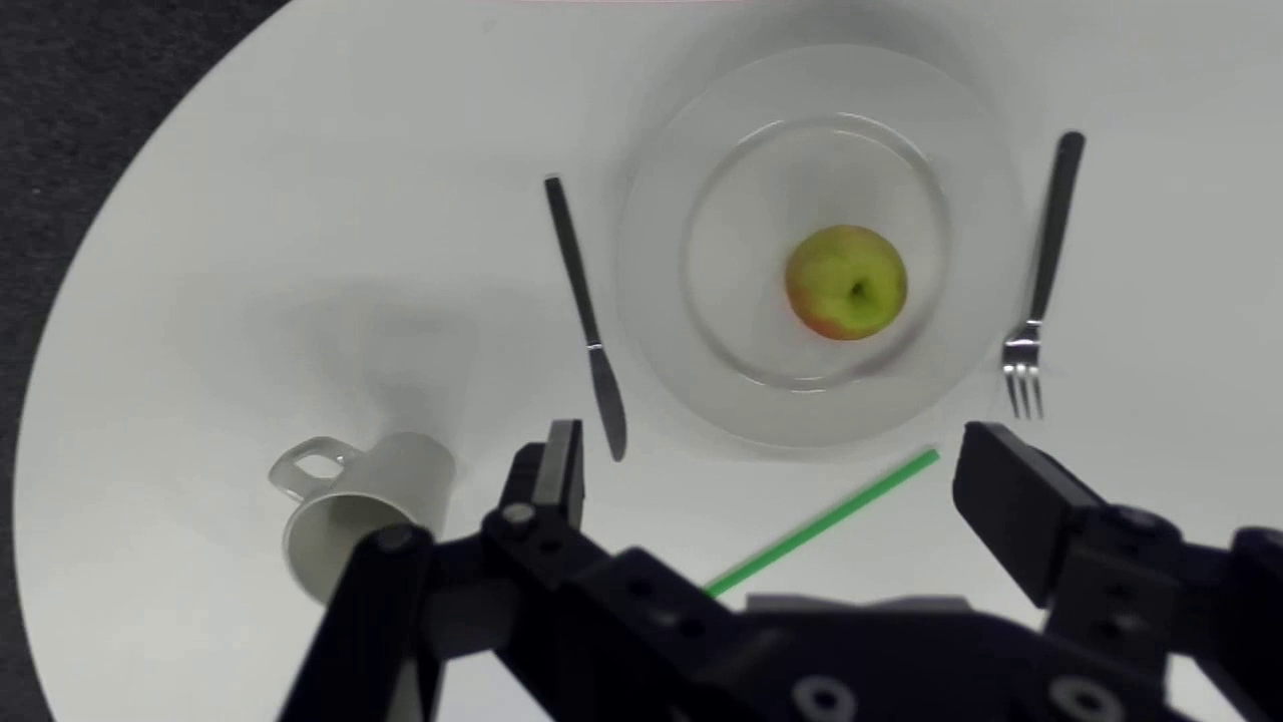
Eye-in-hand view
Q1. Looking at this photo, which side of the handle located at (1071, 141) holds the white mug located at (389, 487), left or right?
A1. left

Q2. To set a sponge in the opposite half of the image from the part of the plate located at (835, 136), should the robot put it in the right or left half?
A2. left

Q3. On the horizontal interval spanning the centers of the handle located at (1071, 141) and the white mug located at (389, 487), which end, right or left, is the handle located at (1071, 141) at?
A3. right

